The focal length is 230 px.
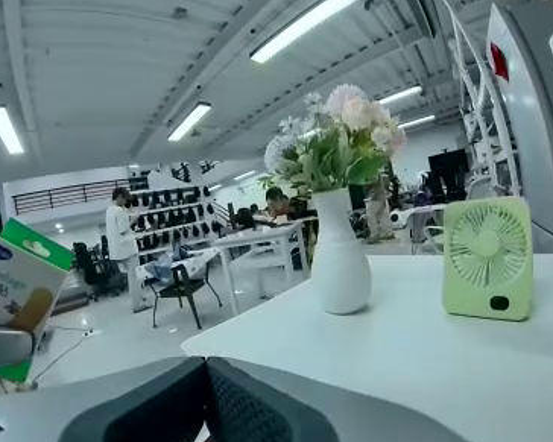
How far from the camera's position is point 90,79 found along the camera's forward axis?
185.7 centimetres

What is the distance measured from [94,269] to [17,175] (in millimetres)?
2317

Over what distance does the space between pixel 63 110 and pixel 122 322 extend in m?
2.888

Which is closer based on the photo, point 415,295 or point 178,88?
point 415,295

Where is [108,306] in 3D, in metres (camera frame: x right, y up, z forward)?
(-2.437, -1.258, 2.642)

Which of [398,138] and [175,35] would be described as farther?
[175,35]

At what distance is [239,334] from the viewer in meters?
0.348

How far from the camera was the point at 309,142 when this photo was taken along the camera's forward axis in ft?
1.183

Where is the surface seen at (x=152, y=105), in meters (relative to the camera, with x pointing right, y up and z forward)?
(-1.726, 1.791, 2.944)

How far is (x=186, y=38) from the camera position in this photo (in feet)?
6.467

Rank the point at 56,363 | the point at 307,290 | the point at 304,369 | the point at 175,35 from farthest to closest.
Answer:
the point at 175,35 → the point at 56,363 → the point at 307,290 → the point at 304,369

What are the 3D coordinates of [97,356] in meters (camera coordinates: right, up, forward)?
(-1.457, -1.157, 1.348)

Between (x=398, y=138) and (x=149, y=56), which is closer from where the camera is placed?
(x=398, y=138)

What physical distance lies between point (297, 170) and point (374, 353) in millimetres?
271

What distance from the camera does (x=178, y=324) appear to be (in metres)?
1.960

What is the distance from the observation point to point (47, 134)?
7.356 ft

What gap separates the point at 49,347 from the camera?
137.9cm

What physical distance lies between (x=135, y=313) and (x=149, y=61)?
3.024 meters

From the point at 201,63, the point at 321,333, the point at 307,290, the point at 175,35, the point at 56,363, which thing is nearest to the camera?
the point at 321,333

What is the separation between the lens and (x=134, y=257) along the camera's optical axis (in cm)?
236.5

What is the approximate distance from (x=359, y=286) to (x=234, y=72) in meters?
3.288

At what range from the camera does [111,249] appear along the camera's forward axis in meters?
2.210

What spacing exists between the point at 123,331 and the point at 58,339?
85.7 centimetres
